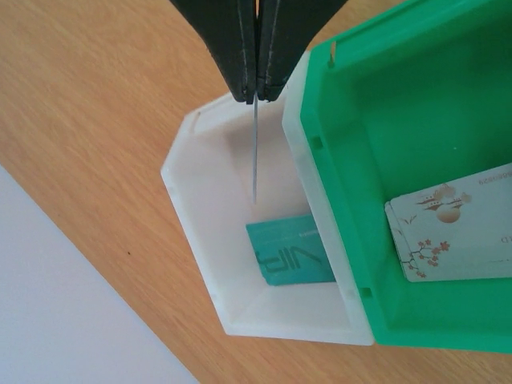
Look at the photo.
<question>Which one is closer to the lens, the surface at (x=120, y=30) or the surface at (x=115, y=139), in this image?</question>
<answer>The surface at (x=120, y=30).</answer>
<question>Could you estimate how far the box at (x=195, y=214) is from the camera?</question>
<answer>~9.6 inches.</answer>
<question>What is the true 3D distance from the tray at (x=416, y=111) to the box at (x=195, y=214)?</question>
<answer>~6.8 inches.</answer>
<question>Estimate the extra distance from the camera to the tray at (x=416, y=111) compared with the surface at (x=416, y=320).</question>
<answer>~1.1 inches.</answer>
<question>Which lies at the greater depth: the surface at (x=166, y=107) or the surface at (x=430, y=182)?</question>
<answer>The surface at (x=166, y=107).</answer>
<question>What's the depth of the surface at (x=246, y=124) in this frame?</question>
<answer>~10.8 inches.</answer>
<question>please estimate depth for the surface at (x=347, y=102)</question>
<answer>~8.2 inches.</answer>
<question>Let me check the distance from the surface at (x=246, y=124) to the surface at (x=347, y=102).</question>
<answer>~3.8 inches.</answer>
